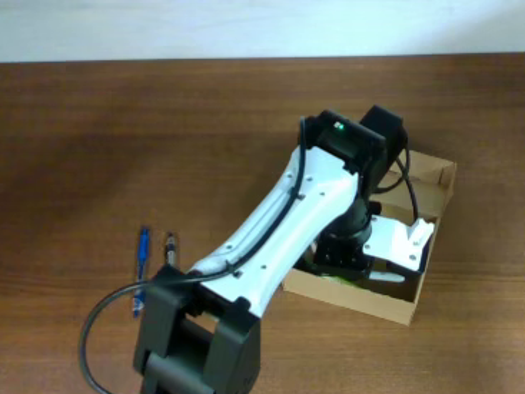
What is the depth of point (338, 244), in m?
0.734
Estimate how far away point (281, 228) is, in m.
0.542
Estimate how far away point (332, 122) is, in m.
0.608
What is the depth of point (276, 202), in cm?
55.5
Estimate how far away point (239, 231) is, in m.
0.539
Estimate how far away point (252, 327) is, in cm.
49.0
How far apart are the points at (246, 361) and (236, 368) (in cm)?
1.7
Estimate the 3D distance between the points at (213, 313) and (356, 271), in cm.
24.8
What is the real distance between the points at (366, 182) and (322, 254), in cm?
15.8
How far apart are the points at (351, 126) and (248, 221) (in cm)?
14.0
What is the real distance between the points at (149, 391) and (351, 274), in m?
0.273
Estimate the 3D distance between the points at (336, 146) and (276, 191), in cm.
7.3
